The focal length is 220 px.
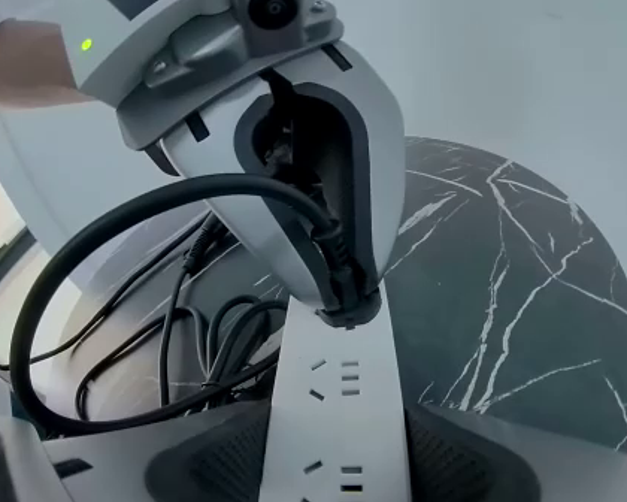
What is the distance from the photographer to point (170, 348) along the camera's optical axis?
0.506 ft

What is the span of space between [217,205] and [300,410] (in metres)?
0.086

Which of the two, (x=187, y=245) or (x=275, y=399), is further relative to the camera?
(x=187, y=245)

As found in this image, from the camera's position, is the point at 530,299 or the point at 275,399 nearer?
the point at 275,399

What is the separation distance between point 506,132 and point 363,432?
57.6cm

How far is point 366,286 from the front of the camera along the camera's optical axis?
92mm

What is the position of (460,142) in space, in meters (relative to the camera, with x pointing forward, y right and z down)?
(0.437, 0.323, -0.261)

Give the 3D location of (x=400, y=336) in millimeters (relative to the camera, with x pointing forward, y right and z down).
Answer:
(118, 50, 49)

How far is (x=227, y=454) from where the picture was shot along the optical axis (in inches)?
1.97

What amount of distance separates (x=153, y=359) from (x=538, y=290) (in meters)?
0.297

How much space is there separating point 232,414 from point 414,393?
0.277ft

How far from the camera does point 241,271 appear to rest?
0.681 ft

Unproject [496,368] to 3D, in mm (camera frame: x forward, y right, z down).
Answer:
(85, 97, 60)

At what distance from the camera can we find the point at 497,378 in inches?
3.18

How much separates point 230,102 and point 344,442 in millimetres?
133

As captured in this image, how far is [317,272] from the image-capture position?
89 millimetres

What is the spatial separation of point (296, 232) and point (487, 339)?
121 millimetres

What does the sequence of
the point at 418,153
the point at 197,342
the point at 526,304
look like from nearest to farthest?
the point at 526,304 < the point at 197,342 < the point at 418,153

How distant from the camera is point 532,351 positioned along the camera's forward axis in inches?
3.30

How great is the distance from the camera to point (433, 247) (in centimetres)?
17.1

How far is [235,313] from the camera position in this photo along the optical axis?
0.546 ft

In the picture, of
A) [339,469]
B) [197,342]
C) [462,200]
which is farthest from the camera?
[462,200]

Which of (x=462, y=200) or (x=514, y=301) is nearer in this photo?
(x=514, y=301)
